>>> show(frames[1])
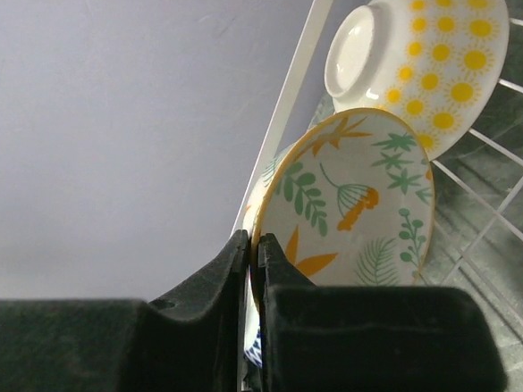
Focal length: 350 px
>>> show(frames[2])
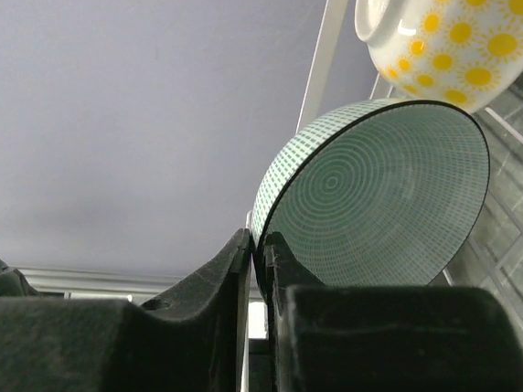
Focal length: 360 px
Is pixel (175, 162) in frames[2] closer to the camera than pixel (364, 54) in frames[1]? no
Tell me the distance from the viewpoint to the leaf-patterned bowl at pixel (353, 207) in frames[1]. 0.192 m
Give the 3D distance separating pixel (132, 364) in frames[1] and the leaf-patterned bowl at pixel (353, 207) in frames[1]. 0.174 m
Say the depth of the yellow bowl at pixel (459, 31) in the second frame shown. 0.144 m
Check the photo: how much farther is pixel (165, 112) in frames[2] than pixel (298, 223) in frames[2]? 0.310 m
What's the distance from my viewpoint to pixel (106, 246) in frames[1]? 0.632 m
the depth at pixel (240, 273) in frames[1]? 0.098 m
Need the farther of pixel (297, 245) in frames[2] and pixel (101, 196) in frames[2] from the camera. pixel (101, 196) in frames[2]
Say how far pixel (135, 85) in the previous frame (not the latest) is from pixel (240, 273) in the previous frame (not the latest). 0.433 m
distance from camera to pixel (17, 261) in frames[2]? 0.724 m
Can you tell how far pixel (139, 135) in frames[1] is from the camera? 0.509 m
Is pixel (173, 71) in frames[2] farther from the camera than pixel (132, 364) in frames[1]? yes
